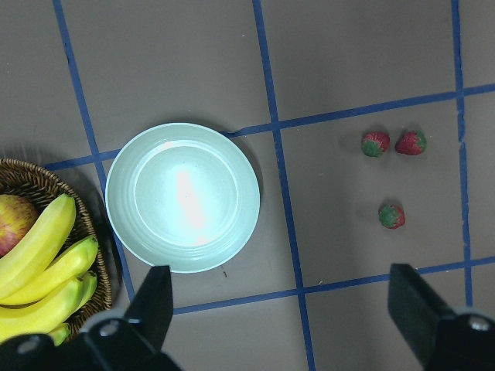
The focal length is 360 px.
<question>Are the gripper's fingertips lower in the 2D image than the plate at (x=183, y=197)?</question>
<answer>yes</answer>
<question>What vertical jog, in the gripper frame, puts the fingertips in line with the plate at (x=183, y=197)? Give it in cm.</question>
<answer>4.4 down</answer>
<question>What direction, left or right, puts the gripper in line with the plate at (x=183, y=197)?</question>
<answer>left</answer>
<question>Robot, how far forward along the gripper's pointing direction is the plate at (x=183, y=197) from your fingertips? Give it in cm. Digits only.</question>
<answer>31.3</answer>
